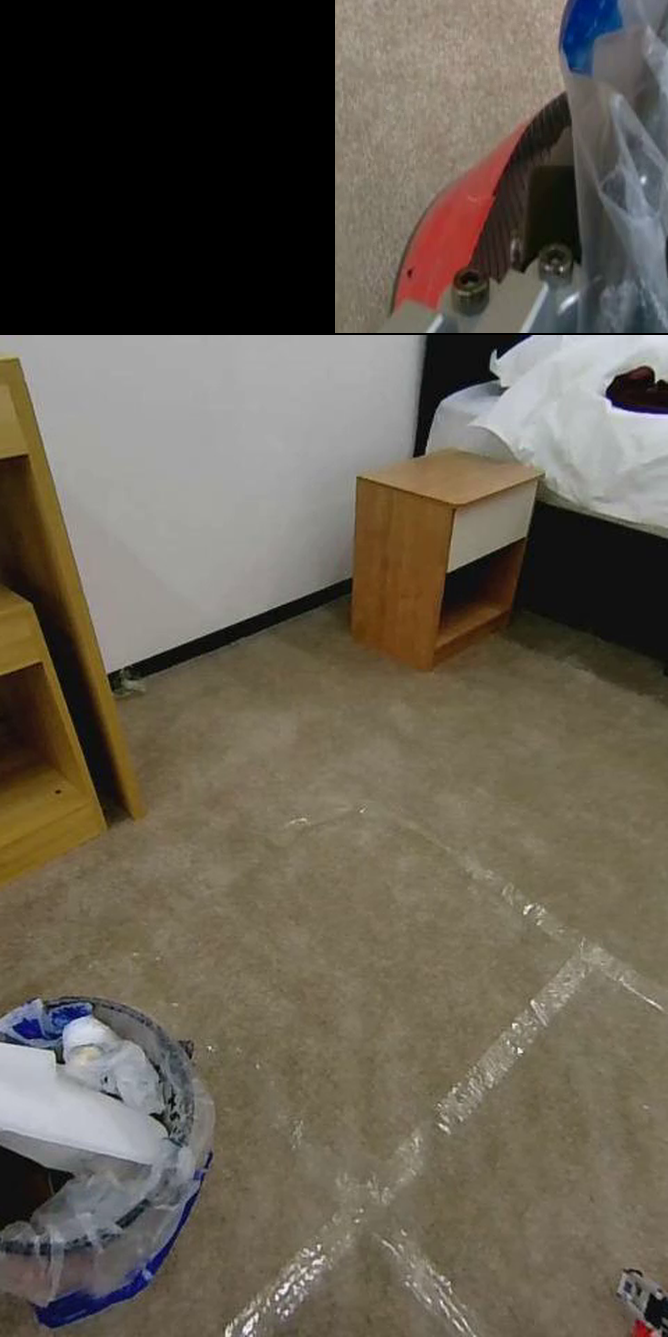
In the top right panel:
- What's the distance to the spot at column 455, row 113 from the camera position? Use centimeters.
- Looks like 45.8 cm.
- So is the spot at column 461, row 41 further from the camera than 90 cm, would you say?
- No
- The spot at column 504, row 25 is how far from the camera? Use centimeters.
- That's 50.0 cm.
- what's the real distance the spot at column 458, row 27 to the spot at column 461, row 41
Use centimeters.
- They're about 1.3 cm apart.
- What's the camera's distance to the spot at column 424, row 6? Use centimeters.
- About 47.9 cm.
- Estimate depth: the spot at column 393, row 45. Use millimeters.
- Depth: 459 mm.
